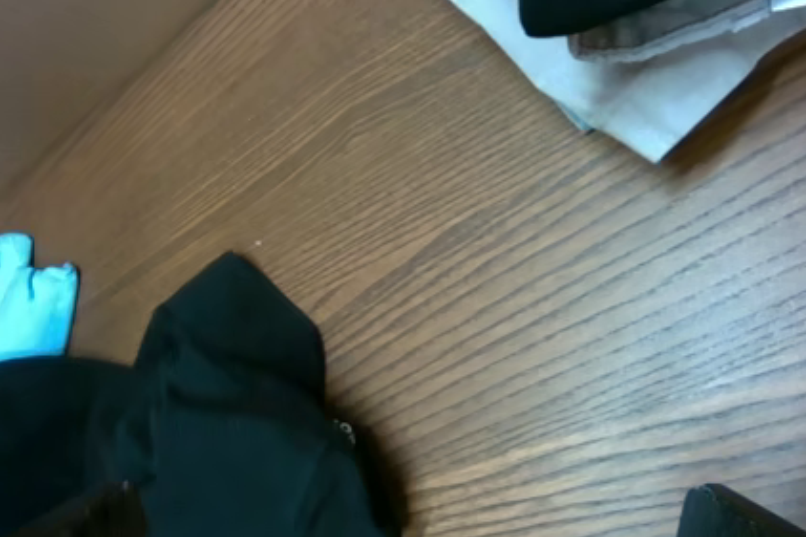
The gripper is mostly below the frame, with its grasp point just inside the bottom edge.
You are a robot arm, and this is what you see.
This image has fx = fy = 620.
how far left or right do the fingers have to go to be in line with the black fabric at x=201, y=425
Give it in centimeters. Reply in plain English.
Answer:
About 11.9 cm left, I think.
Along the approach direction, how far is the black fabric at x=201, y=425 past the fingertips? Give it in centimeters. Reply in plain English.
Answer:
Roughly 21.1 cm.
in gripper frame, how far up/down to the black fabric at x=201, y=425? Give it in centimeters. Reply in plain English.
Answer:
Shift 14.3 cm down.
